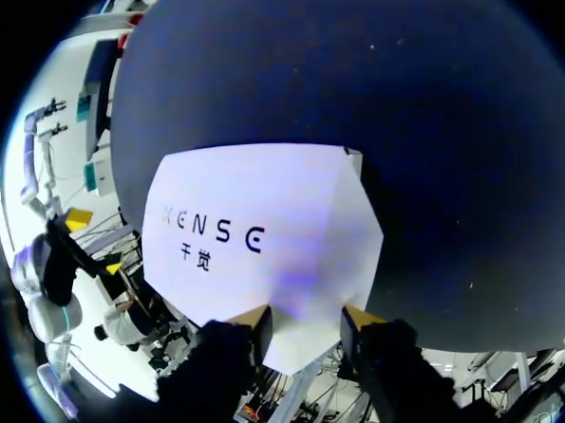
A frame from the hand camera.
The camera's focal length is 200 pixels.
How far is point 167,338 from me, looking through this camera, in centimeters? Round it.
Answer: Approximately 203 centimeters.
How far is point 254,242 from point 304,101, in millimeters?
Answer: Approximately 112 millimeters.
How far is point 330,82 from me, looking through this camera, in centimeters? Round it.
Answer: Approximately 12 centimeters.
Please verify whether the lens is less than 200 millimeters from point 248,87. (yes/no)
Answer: Yes.
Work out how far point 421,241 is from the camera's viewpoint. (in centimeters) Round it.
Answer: Approximately 12 centimeters.
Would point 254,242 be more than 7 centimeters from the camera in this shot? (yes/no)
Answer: Yes.
